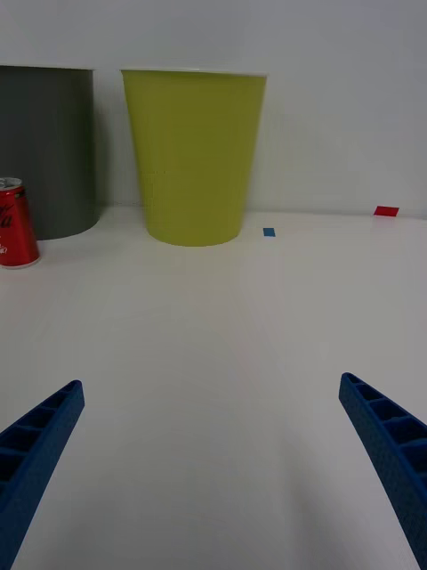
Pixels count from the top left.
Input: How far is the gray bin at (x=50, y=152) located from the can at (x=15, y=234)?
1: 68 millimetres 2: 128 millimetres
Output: 2
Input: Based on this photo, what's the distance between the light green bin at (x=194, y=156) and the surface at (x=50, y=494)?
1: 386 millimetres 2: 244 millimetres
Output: 1
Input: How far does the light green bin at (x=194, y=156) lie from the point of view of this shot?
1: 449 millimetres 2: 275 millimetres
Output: 1
